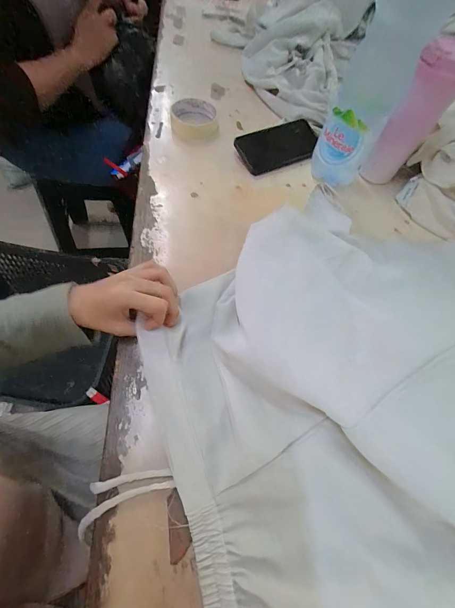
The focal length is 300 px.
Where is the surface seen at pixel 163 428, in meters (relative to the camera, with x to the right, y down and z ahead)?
(-0.065, 0.128, 0.304)

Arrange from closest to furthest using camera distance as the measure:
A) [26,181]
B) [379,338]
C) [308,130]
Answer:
[379,338] → [308,130] → [26,181]

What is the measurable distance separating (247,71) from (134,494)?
752 mm

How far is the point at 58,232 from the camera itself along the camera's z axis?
1184 millimetres

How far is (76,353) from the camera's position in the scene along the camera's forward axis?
2.064ft

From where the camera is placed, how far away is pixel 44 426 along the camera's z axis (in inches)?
16.76

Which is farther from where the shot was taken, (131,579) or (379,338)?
(379,338)

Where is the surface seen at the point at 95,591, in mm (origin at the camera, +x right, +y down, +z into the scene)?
(-108, 235, 242)

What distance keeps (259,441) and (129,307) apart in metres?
0.187

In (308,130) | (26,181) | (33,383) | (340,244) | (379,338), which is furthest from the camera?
(26,181)

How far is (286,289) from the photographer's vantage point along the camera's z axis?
359mm

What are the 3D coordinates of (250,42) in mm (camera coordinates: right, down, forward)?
(52, -583, 661)

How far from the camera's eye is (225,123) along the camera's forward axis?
1.844 feet

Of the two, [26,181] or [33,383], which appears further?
[26,181]

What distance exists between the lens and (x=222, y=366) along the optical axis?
1.086 ft

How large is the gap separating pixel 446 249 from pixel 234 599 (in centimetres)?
49.7

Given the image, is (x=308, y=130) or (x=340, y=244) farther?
(x=308, y=130)

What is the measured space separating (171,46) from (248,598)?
3.044 ft

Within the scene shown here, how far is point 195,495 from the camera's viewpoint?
274mm

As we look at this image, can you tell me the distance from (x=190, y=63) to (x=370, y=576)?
88.6cm

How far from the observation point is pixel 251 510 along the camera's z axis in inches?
10.82

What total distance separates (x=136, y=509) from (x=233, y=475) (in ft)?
0.304

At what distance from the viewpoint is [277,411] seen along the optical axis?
12.03 inches
